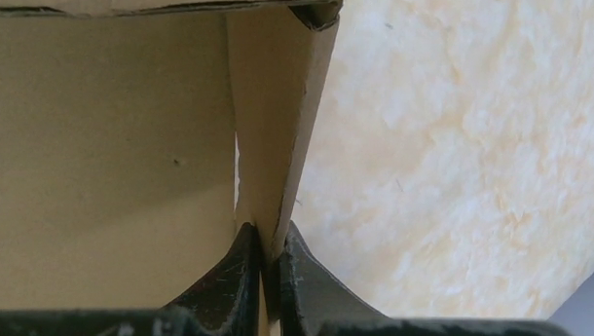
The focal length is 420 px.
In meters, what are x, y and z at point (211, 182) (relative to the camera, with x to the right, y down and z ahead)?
(-0.039, 0.007, 0.190)

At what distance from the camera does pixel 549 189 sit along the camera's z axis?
395 millimetres

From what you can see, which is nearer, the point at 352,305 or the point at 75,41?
the point at 352,305

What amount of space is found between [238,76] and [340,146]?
0.099 metres

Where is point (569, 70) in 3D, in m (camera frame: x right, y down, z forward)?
(0.213, -0.076, 0.335)

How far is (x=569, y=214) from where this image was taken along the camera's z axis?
44.0 centimetres

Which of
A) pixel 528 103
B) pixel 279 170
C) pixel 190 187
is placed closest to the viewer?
pixel 279 170

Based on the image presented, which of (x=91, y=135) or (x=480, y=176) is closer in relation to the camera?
(x=91, y=135)

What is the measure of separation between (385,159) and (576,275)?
1.349 ft

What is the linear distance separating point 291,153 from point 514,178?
318 millimetres

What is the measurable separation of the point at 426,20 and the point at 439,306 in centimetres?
24.8

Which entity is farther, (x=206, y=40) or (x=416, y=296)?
(x=416, y=296)

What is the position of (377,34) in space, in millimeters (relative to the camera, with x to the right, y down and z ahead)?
(42, -70, 224)

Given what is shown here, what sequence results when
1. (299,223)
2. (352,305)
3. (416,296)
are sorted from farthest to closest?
(416,296) → (299,223) → (352,305)

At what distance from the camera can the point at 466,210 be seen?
33.5 centimetres

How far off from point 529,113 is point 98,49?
1.008 ft

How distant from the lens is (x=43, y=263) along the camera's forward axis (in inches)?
6.70

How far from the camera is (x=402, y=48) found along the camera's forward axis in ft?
0.777

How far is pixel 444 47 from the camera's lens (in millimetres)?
254

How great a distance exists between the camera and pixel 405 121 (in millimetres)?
260

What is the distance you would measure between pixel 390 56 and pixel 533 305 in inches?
15.62

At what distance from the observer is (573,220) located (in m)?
0.450

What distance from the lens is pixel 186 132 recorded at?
0.175 metres
